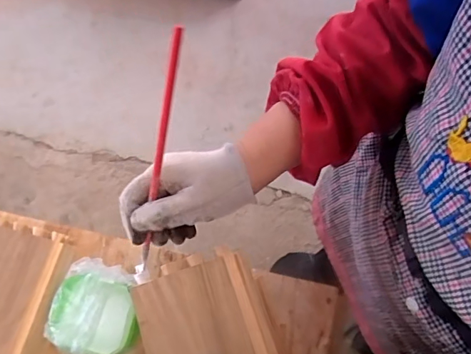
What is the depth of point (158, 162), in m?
0.37
